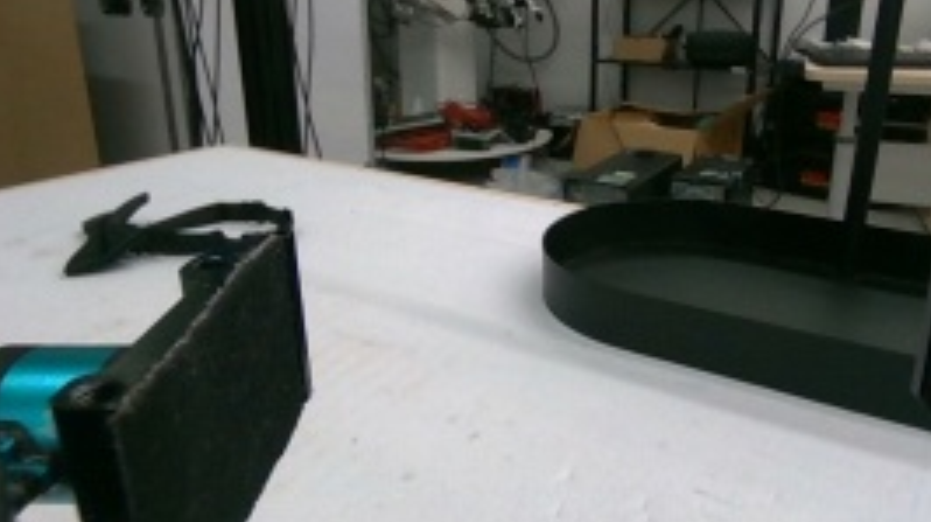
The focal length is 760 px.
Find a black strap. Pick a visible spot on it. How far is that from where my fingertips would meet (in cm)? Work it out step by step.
Where the fingertips would meet: at (591, 285), depth ≈ 11.2 cm
Black strap: at (117, 239), depth ≈ 45.6 cm
Ahead = object depth − fingertip depth = 45.6 − 11.2 = 34.4 cm
Right of the fingertips ≈ -25.8 cm
Down from the fingertips ≈ -0.7 cm
Distance = √(ahead² + right² + down²) = √(34.4² + (-25.8)² + (-0.7)²) = 43.0 cm
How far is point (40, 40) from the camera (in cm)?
178.1
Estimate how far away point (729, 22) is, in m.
3.247
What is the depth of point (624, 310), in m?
0.345
